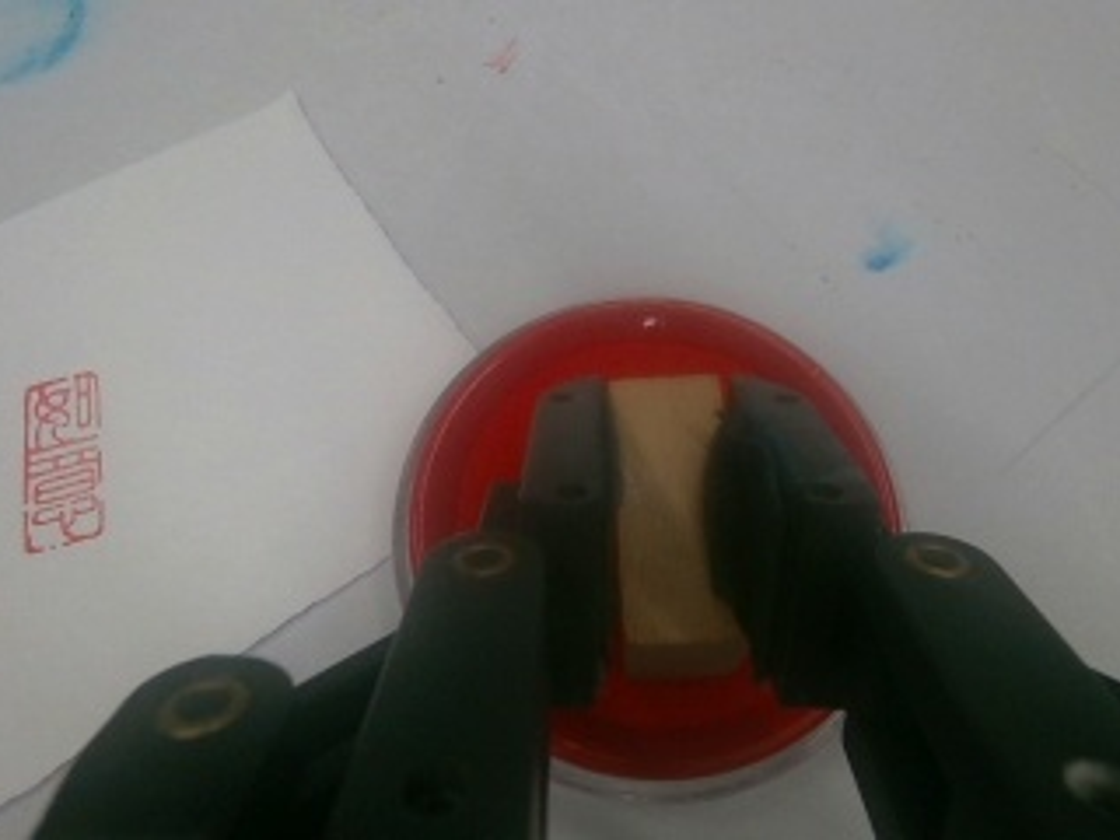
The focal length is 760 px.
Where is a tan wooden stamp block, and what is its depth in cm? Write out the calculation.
Position in the image: (670, 526)
Endpoints: (667, 380), (684, 677)
Apparent size = sqrt((684 - 667)^2 + (677 - 380)^2) = 297 px
True size: about 3.9 cm
Distance = focal length * true size / apparent size = 760 * 3.9 / 297 = 10.0 cm
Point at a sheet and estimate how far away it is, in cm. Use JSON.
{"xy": [162, 351], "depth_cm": 14.0}
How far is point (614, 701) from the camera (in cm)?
10.4
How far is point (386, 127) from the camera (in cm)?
16.4
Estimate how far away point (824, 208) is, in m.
0.160
